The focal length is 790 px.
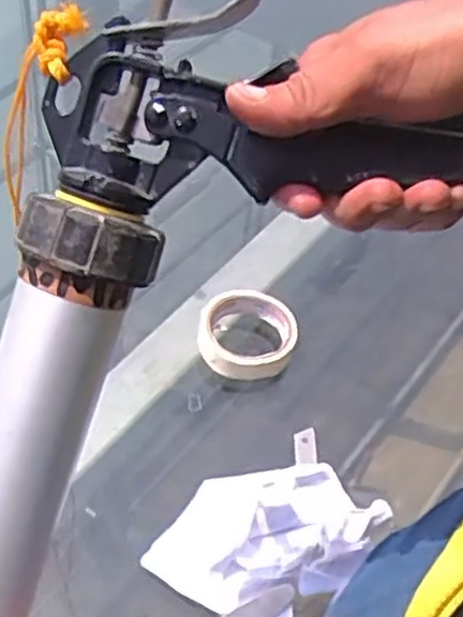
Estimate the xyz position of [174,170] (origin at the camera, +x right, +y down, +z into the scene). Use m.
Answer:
(-0.026, -0.061, 0.354)

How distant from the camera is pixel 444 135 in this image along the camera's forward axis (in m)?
0.342

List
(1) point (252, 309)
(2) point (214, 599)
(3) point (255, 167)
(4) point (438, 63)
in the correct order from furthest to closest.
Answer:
(1) point (252, 309) → (2) point (214, 599) → (3) point (255, 167) → (4) point (438, 63)

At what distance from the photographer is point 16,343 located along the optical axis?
1.160 feet

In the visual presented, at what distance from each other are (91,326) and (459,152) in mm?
172

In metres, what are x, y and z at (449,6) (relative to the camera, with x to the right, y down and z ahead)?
(0.081, -0.114, 0.322)

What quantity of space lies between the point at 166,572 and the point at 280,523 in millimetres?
98

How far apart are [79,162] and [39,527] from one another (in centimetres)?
17.9

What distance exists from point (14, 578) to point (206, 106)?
24.6 centimetres

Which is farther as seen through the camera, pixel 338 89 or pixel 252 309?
pixel 252 309

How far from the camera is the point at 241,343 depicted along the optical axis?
82.8 centimetres

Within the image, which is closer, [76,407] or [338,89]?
[338,89]

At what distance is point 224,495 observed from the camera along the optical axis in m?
0.636

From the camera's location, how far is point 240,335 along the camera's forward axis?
0.825 meters

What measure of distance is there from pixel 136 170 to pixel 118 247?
39 millimetres

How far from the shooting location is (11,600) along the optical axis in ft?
1.262

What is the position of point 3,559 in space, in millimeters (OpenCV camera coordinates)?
(-113, 125, 375)

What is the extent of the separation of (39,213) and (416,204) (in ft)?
0.519

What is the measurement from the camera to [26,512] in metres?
0.373

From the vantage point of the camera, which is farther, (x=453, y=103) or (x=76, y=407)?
(x=76, y=407)

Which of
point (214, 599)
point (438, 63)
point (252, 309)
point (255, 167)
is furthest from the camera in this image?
point (252, 309)

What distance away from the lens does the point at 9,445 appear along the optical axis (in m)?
0.358

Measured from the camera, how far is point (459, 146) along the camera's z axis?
1.132ft
